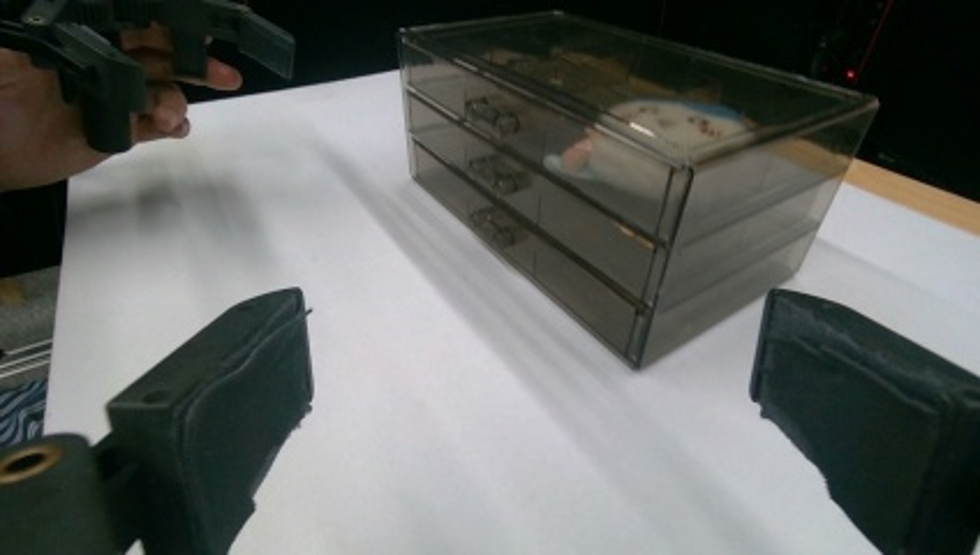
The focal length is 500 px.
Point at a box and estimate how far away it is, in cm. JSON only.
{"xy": [639, 158], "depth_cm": 19.0}
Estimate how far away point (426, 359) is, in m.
0.242
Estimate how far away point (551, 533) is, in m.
0.177
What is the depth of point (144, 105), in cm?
22.5
